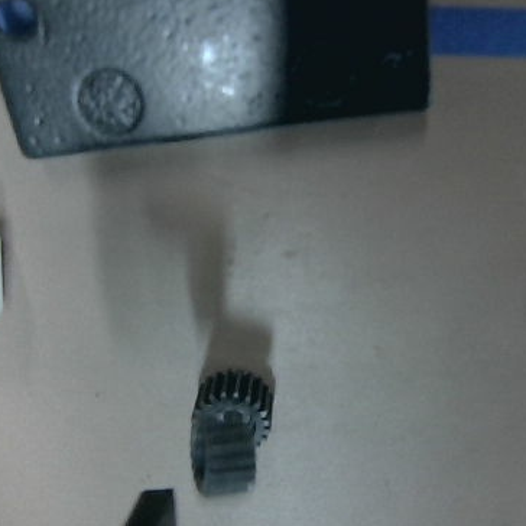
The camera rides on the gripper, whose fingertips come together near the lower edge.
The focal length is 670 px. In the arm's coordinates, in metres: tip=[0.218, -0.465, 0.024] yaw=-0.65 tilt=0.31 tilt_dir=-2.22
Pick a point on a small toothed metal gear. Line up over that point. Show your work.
Small toothed metal gear: pixel (231, 416)
Spot straight below the gripper: (350, 418)
Gap right in the image ≈ -0.032 m
Gap up in the image ≈ 0.009 m
Image right, in the arm's axes = (cos(yaw), sin(yaw)) = (cos(-0.65), sin(-0.65)) = (0.796, -0.605)
Image up, in the arm's axes = (-sin(yaw), cos(yaw)) = (0.605, 0.796)
Move = gap right × image right + gap up × image up = -0.032 × (0.796, -0.605) + 0.009 × (0.605, 0.796) = (-0.020, 0.027) m
Goal = tip + move = (0.218, -0.465) + (-0.020, 0.027) = (0.198, -0.438) m
Distance to move = √((-0.020)² + 0.027²) = 0.034 m
Lined up before the move (within 0.02 m)? 0.034 ≥ 0.02, so no
